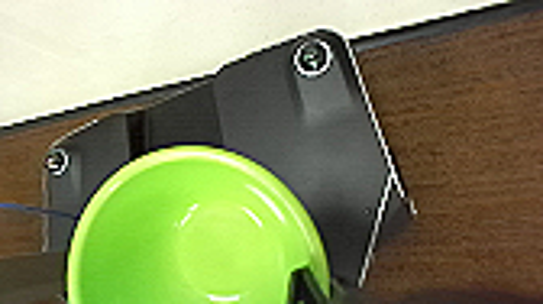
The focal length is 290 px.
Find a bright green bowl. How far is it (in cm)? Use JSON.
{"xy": [195, 234], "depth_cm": 18.7}
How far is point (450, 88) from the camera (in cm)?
60.2
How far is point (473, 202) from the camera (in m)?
0.582
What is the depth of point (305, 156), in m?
0.416
